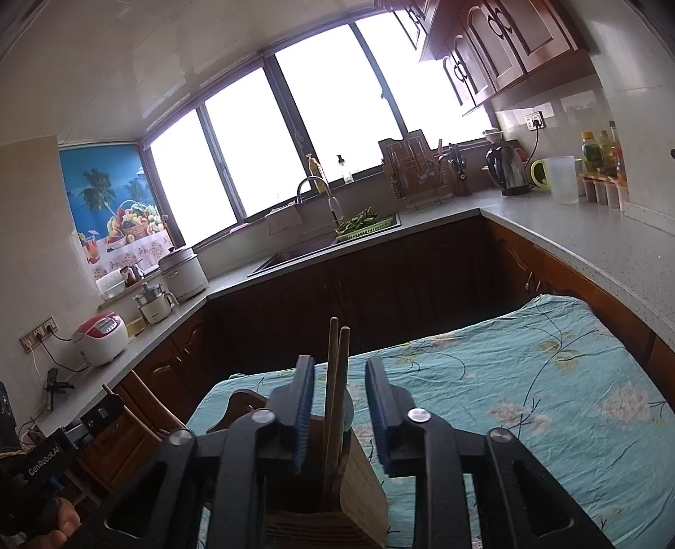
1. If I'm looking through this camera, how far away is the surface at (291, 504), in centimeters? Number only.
14.7
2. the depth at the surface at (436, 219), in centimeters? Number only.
107.6
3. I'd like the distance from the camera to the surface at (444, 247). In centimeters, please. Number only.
110.0
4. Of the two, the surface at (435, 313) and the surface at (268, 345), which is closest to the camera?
surface at (435, 313)
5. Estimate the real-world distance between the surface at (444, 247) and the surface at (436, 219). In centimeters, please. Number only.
12.4
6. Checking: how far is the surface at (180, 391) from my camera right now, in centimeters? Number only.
102.5
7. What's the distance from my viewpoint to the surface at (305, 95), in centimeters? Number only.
163.1
